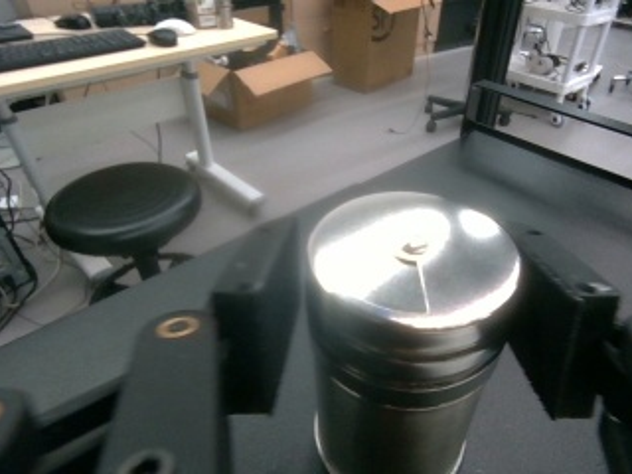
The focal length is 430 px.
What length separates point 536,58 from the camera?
2338 mm

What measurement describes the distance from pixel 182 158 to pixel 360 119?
92.8 cm

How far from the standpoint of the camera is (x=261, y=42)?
1.24 meters

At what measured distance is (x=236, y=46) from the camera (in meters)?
1.19

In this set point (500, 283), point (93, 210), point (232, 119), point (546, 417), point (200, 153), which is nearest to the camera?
point (500, 283)

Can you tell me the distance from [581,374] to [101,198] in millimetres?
1005

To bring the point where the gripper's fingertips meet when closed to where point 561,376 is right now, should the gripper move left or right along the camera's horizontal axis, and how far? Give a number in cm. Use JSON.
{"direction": "right", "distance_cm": 2.3}

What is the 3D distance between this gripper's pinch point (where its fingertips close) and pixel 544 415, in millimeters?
76

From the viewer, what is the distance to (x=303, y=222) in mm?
225

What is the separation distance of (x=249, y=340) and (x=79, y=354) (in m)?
0.12

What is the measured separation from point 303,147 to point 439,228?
6.606 ft

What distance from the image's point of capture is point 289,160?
194.3 cm

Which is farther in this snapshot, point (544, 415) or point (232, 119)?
point (232, 119)

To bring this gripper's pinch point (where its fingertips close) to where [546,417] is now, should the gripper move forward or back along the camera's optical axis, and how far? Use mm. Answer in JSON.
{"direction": "forward", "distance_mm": 19}

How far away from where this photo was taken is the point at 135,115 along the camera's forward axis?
60.63 inches

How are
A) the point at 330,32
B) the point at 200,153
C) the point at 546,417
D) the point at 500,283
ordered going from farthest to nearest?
the point at 330,32
the point at 200,153
the point at 546,417
the point at 500,283

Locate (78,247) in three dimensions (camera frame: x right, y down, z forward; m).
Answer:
(-0.460, 0.021, 0.873)

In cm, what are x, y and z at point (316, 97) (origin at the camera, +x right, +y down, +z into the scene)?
(1.1, -81.4, 251.7)

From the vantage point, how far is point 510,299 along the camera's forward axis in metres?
0.06

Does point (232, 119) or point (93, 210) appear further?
point (232, 119)

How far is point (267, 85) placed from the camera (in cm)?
204.1

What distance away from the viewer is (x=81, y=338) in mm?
167

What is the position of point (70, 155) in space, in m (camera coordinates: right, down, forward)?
(-1.095, -0.367, 2.012)

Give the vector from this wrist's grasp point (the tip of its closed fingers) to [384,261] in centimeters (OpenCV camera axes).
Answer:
(-0.8, -0.4, -4.4)

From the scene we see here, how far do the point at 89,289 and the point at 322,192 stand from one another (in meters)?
0.88

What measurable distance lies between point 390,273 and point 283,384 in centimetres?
9.1

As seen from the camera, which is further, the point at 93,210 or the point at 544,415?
the point at 93,210
